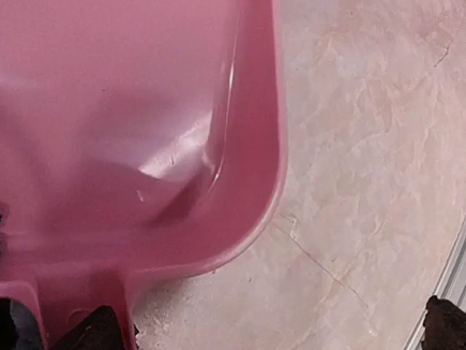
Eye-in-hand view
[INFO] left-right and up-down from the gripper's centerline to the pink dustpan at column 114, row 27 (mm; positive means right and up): [-56, +69]
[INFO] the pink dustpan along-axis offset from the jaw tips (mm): 67
